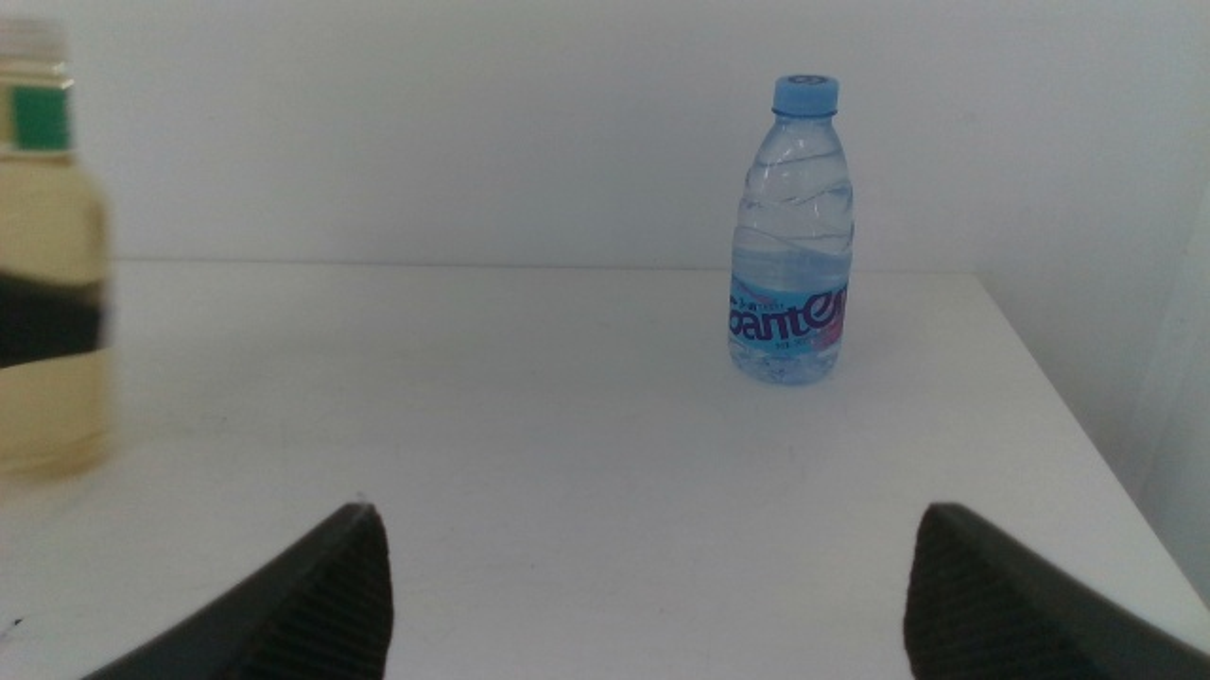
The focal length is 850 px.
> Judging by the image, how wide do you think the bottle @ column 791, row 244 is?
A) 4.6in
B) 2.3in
B)
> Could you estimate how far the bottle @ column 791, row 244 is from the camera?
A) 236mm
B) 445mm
B)
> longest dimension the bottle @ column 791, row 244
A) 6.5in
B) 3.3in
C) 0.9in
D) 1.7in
A)
